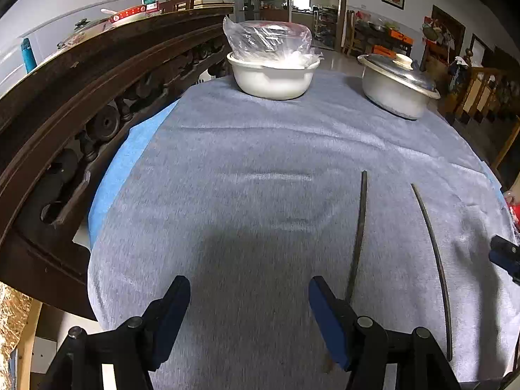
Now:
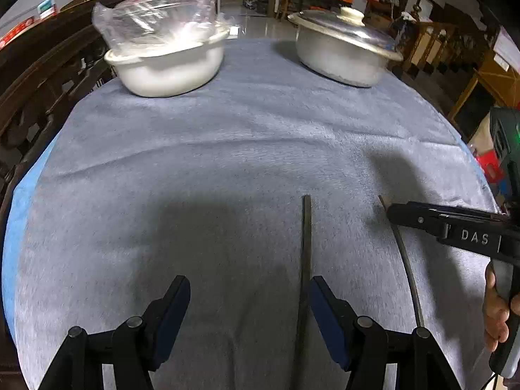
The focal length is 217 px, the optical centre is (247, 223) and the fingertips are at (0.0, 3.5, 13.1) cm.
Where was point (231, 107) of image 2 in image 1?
[317, 114]
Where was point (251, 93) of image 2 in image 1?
[330, 109]
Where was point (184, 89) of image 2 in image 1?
[284, 97]
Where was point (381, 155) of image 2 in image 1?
[416, 163]
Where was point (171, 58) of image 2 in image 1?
[280, 72]
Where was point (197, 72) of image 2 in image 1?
[295, 87]
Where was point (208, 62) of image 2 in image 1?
[304, 82]
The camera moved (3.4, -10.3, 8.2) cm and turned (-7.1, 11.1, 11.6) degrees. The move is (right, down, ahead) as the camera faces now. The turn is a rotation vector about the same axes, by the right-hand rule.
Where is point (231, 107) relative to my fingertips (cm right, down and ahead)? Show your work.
Match in image 1: (317, 114)
Lens distortion: too large to triangulate
Depth ≈ 23.4 cm
Right of the camera ≈ -2.0 cm
Down from the camera ≈ -14.1 cm
From the fingertips = (right, down, depth) − fingertips = (-2.0, -14.1, 23.4) − (0.0, 3.5, 13.1) = (-2.0, -17.6, 10.3) cm
Between the fingers? no
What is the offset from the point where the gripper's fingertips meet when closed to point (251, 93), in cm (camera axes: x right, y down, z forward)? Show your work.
Match in image 1: (330, 109)
Lens distortion: too large to triangulate
Depth ≈ 25.0 cm
Right of the camera ≈ 0.6 cm
Down from the camera ≈ -17.3 cm
From the fingertips = (right, down, depth) − fingertips = (0.6, -17.3, 25.0) − (0.0, 3.5, 13.1) = (0.6, -20.8, 11.9) cm
Between the fingers? no
